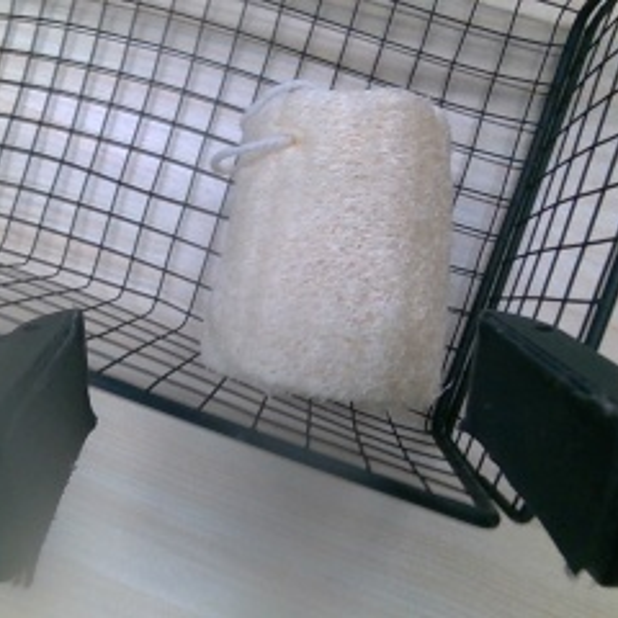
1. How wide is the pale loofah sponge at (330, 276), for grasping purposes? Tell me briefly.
The width of the pale loofah sponge at (330, 276) is 5.8 centimeters.
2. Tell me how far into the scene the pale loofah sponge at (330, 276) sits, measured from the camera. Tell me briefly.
The pale loofah sponge at (330, 276) sits 13.3 centimeters from the camera.
